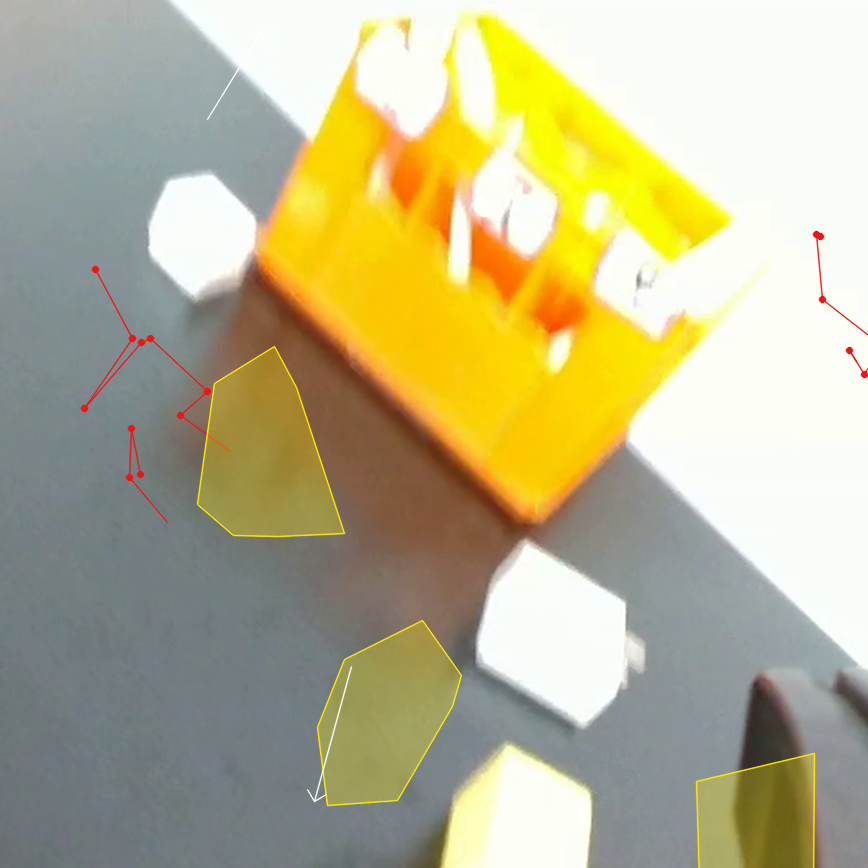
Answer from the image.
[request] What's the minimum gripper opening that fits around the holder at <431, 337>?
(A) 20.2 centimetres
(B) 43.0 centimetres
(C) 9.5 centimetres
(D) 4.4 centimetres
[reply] A
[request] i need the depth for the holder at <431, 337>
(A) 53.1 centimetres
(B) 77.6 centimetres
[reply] A
